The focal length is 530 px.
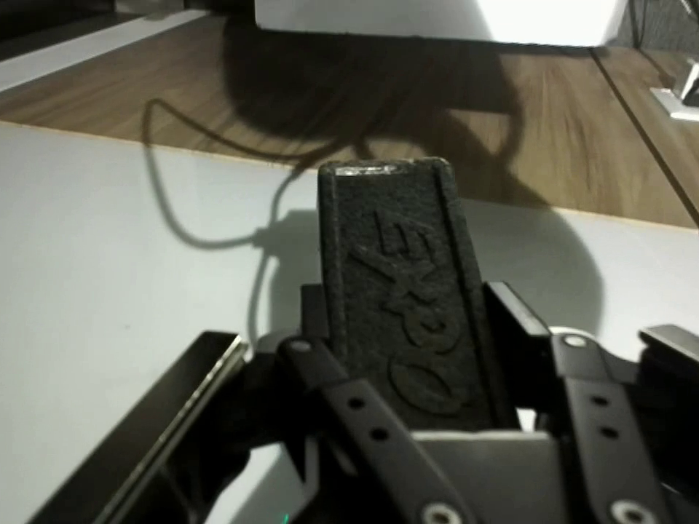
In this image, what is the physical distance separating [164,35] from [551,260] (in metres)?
1.08

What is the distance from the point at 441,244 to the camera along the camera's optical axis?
0.17 meters

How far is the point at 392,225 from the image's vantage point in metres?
0.18

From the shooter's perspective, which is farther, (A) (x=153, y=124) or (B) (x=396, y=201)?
(A) (x=153, y=124)

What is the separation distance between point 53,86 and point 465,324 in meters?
0.91

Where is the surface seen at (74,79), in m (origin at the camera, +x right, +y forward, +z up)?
(-0.468, 0.881, 0.311)

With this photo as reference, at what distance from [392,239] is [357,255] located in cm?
1.4

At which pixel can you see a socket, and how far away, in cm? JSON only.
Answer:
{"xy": [694, 102], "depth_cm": 89.0}

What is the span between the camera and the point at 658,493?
2.96 inches

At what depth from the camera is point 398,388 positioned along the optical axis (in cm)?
14.6

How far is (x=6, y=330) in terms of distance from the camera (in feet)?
1.20

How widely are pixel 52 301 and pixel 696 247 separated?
569mm

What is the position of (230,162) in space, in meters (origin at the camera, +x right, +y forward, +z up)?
(-0.141, 0.622, 0.117)

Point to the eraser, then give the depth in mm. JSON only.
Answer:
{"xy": [395, 239], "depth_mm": 173}

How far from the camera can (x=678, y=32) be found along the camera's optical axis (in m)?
1.24

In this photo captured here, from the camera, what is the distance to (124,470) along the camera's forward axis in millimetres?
82

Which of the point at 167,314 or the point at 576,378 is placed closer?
the point at 576,378

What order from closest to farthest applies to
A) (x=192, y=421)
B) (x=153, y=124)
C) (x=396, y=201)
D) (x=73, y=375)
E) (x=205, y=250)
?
(x=192, y=421), (x=396, y=201), (x=73, y=375), (x=205, y=250), (x=153, y=124)

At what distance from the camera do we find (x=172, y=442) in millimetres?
89
